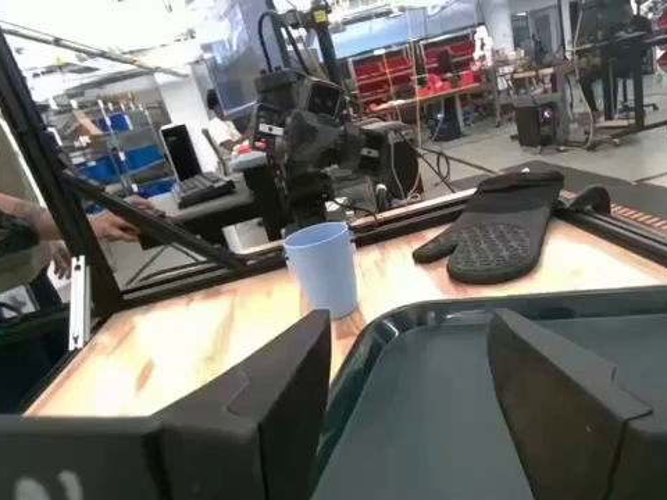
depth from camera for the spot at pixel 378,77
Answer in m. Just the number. 4.401
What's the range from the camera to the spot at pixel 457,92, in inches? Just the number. 176.2
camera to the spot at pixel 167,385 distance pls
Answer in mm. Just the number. 507
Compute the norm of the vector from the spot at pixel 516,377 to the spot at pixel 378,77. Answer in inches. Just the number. 183.8
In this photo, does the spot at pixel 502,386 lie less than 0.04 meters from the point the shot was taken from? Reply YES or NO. NO
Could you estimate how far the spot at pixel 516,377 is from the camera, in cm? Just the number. 8.5
